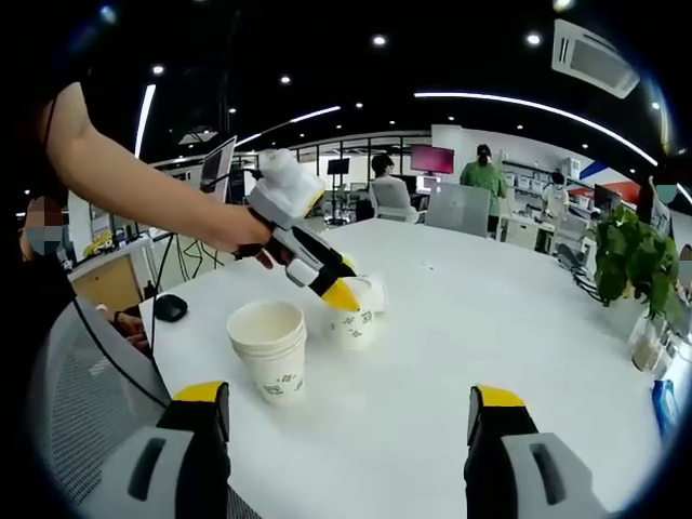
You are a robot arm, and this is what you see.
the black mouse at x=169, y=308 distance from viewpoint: 35.6 centimeters.
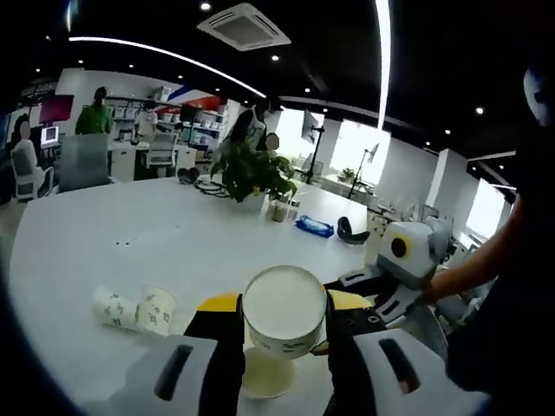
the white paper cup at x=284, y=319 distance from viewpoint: 9.0 centimeters.
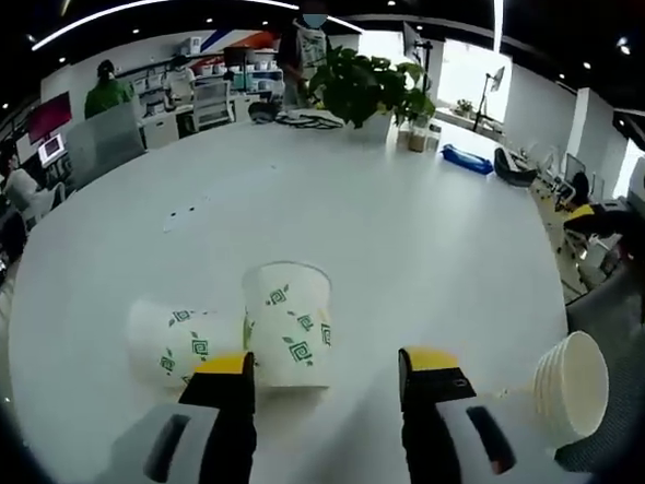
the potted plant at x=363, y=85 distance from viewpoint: 50.0 centimeters.
